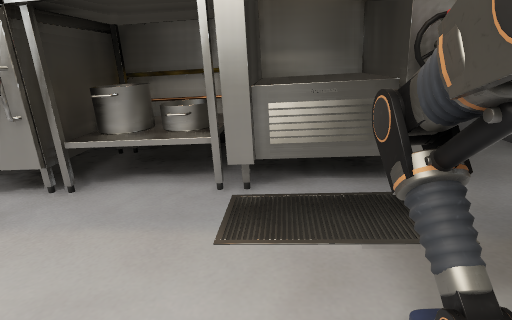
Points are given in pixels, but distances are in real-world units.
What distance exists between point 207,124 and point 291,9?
73.2 centimetres

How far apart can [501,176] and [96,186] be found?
1.67 meters

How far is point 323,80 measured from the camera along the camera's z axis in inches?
47.18

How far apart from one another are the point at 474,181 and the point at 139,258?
3.976 feet

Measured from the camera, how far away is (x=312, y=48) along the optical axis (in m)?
1.61

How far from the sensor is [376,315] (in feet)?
2.00

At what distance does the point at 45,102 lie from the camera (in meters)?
1.22

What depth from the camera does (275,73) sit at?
166.5cm

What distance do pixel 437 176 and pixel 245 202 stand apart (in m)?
0.73

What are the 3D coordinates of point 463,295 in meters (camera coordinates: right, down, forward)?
(0.284, 0.186, 0.432)

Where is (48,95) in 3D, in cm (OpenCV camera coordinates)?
(-79.2, -24.6, 120.5)

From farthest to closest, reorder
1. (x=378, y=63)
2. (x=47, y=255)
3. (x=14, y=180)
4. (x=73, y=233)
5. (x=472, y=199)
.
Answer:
1. (x=14, y=180)
2. (x=378, y=63)
3. (x=472, y=199)
4. (x=73, y=233)
5. (x=47, y=255)

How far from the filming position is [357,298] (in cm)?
65.5

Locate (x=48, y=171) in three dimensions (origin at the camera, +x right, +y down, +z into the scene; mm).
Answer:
(-862, 48, 1311)

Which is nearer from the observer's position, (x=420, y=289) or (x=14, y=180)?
(x=420, y=289)

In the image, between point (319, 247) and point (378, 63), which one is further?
point (378, 63)

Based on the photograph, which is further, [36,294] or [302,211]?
[302,211]

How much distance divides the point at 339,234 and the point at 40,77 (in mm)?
1206

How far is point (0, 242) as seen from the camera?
963mm

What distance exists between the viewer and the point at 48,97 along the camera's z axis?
120.8 centimetres

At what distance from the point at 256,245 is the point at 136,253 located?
12.94 inches

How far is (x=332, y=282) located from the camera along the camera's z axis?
706 millimetres

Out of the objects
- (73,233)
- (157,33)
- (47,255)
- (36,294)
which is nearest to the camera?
(36,294)
